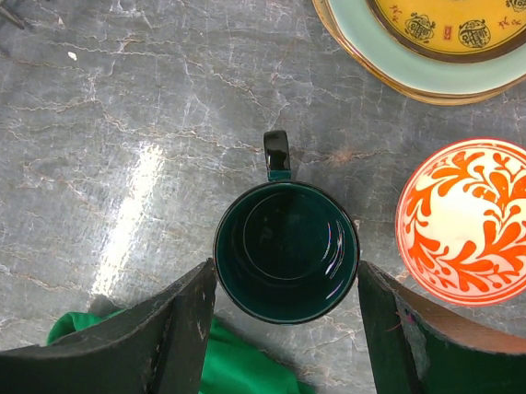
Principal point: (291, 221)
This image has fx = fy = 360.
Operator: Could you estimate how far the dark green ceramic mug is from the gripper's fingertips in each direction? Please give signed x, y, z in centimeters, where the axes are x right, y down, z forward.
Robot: (-0.2, 0.1, 14.5)
